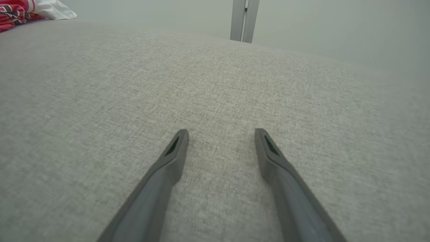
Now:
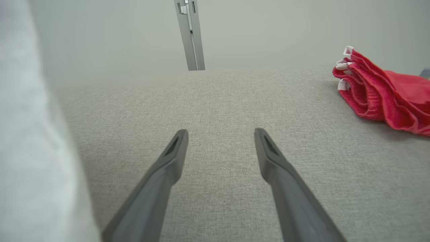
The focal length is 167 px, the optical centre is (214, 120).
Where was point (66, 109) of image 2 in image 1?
[33, 49]
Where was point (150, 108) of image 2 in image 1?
[147, 82]
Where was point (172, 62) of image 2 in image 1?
[212, 25]
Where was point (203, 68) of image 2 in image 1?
[248, 41]
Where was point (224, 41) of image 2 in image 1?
[290, 10]
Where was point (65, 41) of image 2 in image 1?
out of view
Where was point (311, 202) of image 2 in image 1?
on the gripper
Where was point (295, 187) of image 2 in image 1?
on the gripper
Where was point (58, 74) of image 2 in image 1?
[83, 11]
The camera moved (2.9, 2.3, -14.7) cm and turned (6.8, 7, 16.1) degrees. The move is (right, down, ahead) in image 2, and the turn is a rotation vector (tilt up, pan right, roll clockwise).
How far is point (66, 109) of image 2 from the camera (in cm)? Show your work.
Match in image 1: (33, 49)
Lens distortion: too large to triangulate
Depth ≈ 31.8 cm
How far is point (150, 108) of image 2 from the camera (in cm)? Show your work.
Match in image 1: (147, 82)
Lens distortion: small
Corrected for the turn = (147, 82) rotated by (-6.8, -7, -16.1) degrees = (118, 124)
Disparity in x = 118 - 150 = -32 px
Pixels from centre = 118 - 214 = -96 px
Depth = (focal length × move right - pixels from centre × move ahead) / disparity = (167 × 2.9 - (-96) × (-14.7)) / (-32) = (484.3 - 1411.2) / (-32) = -926.9 / (-32) = 29.0 cm
